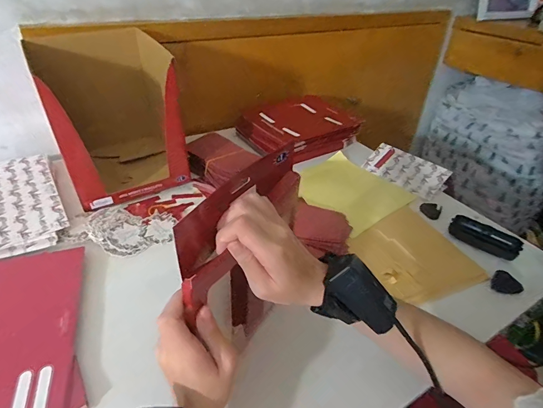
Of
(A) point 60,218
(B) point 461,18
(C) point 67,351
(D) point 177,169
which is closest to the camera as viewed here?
(C) point 67,351

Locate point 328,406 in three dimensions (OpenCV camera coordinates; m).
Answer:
(0.061, 0.217, 0.372)

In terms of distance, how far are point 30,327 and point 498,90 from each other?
1.588m

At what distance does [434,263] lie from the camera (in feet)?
1.860

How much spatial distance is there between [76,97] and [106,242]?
347 millimetres

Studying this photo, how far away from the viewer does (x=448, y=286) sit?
53.6 centimetres

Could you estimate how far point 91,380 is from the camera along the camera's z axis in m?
0.391

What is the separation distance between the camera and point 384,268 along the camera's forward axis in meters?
0.543

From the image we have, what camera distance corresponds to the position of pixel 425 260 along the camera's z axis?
570 millimetres

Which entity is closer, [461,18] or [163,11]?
[163,11]

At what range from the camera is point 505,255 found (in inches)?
22.86

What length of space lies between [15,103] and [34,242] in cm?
33.1

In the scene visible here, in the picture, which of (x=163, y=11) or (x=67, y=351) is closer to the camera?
(x=67, y=351)

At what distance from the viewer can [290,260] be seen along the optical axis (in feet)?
0.958

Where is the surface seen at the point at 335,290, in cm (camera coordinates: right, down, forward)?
(5.3, 7.1, 28.7)

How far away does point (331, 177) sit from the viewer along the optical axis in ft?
2.545

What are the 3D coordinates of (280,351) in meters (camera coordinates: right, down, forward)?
(0.010, 0.167, 0.391)

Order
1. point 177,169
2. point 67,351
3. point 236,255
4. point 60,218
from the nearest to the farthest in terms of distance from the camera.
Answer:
1. point 236,255
2. point 67,351
3. point 60,218
4. point 177,169

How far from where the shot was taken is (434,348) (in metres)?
0.338

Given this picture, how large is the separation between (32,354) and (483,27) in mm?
1537

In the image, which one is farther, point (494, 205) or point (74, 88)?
point (494, 205)

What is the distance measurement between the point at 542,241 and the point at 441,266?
1092 millimetres

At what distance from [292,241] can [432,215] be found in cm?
49.2
